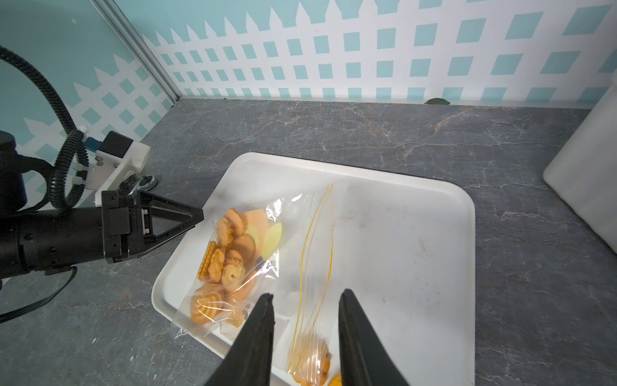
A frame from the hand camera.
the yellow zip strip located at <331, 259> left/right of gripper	Right.
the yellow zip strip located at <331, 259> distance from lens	28.0 cm.
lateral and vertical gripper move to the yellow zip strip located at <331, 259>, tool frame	Right: 3.5 cm / down: 11.6 cm.
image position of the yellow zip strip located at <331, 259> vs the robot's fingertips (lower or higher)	Higher.
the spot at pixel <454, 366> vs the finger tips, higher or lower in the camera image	Lower.
